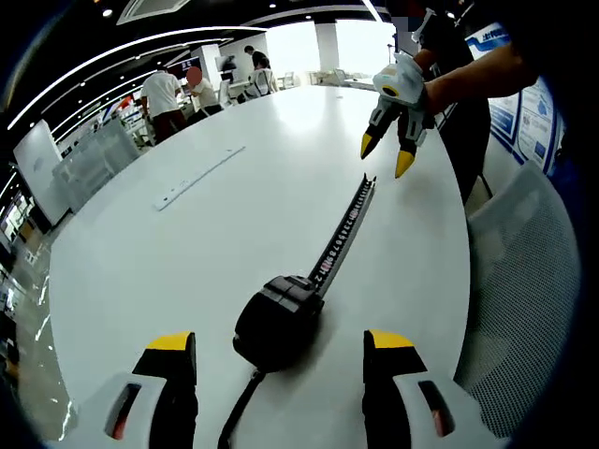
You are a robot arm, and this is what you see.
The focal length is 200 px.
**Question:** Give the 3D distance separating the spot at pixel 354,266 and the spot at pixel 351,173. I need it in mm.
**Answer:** 221 mm

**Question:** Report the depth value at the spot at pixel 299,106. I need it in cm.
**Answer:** 84.3 cm

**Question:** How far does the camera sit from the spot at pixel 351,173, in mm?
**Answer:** 380 mm

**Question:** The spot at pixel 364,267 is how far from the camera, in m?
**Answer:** 0.238 m

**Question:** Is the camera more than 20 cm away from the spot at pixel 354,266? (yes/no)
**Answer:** yes

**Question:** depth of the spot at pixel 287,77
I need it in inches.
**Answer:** 163.3 in

